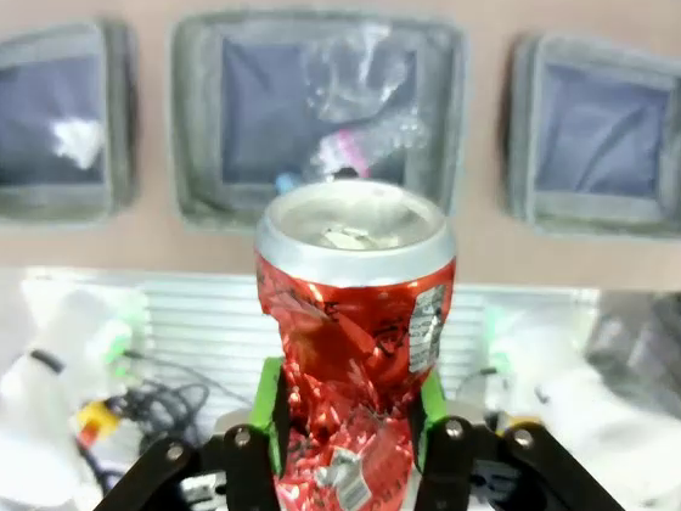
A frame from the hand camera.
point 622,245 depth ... 55.2 centimeters
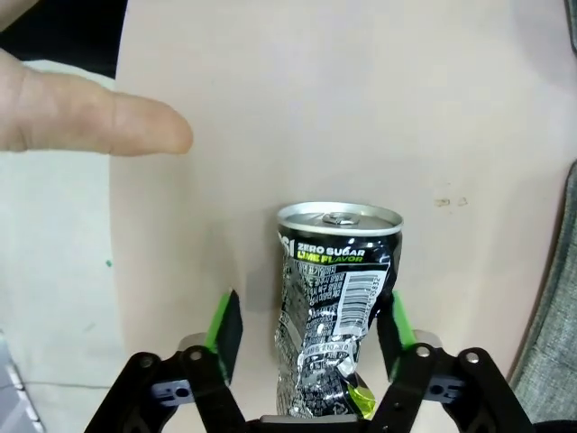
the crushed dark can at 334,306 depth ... 11.7 centimeters
